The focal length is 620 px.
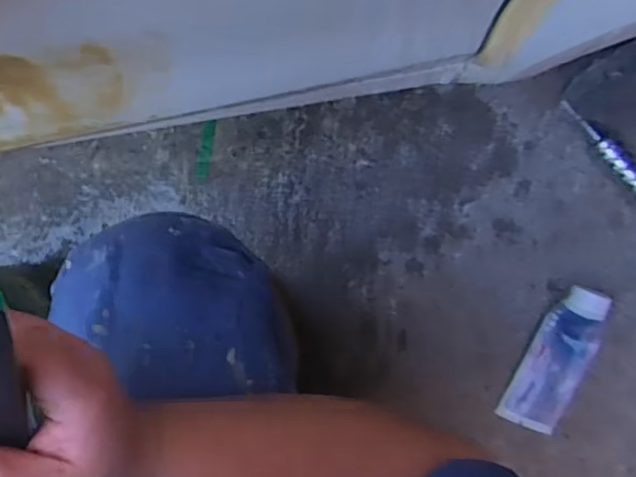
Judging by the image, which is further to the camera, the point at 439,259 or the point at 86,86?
the point at 439,259

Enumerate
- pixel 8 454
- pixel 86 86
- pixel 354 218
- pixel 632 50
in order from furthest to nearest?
pixel 354 218, pixel 632 50, pixel 86 86, pixel 8 454

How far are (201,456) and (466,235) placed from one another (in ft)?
1.876

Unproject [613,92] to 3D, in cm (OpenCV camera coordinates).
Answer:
(26.4, -12.9, 62.7)

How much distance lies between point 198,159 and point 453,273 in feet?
1.237

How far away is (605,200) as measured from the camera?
839 millimetres

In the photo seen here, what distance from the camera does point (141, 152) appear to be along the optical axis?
0.855m

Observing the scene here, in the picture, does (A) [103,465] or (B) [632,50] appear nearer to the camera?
(A) [103,465]

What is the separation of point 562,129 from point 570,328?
0.253m

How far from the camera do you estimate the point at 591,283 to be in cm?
87.1

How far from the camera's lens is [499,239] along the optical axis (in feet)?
2.790

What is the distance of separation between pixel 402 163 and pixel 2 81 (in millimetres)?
524

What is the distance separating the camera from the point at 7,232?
0.878 m

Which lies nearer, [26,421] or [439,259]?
[26,421]

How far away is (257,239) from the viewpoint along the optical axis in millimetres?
863

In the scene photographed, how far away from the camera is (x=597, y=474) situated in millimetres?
947

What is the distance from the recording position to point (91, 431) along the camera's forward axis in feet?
0.926

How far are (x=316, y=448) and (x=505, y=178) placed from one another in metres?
0.539

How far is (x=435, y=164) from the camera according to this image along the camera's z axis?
837 mm

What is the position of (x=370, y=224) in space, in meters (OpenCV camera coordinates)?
(0.066, -0.016, 0.842)

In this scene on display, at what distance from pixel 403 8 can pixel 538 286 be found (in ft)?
1.715

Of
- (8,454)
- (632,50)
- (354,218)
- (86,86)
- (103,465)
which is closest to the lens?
(8,454)

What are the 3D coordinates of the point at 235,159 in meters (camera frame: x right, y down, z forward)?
(-0.114, -0.105, 0.851)
